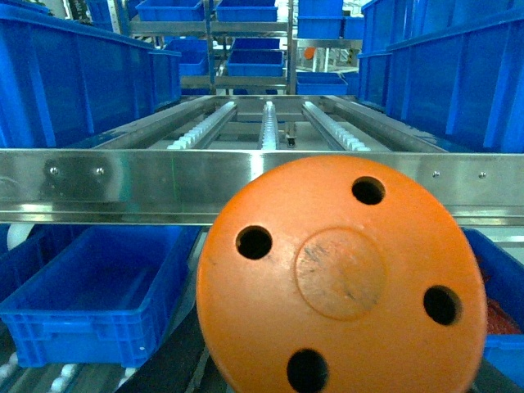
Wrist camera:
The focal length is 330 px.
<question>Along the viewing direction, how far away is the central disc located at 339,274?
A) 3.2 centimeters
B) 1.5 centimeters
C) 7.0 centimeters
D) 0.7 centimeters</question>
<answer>C</answer>
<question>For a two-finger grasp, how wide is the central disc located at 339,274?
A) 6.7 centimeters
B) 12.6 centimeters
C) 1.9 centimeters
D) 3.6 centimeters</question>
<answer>C</answer>
